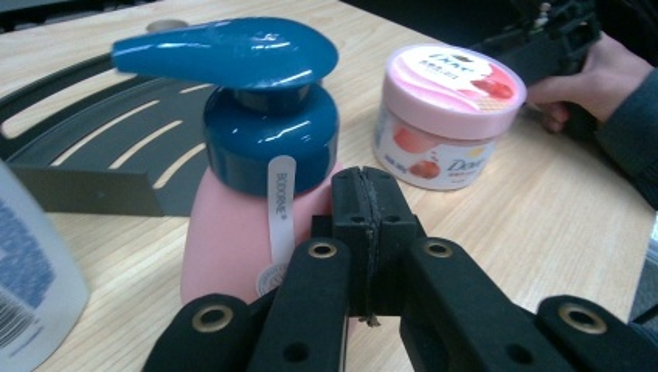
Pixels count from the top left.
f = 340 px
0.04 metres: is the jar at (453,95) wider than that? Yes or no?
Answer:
Yes.
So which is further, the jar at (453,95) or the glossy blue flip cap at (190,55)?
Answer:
The jar.
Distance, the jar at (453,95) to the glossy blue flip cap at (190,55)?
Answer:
0.183 metres.
